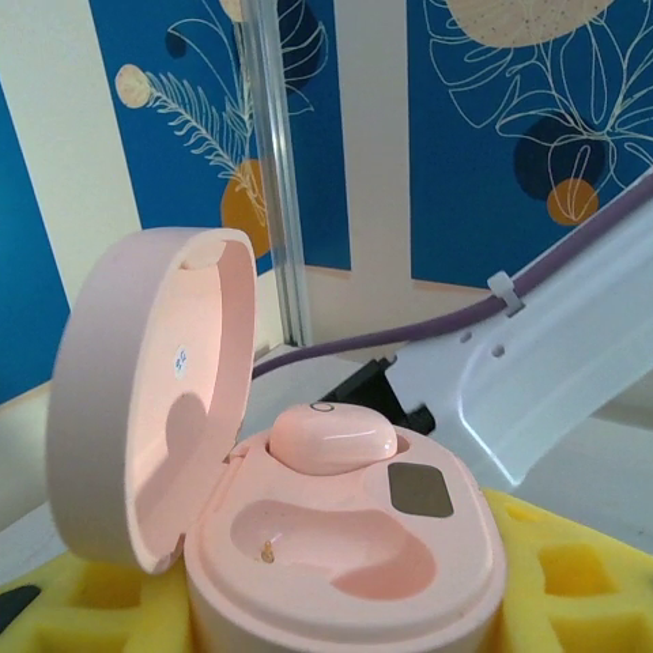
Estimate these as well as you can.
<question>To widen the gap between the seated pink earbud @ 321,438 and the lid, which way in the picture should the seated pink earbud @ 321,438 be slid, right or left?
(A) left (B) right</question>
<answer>B</answer>
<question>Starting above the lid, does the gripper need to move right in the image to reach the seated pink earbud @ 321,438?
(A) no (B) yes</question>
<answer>B</answer>
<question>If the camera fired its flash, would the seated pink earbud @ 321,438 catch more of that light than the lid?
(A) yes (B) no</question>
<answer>B</answer>
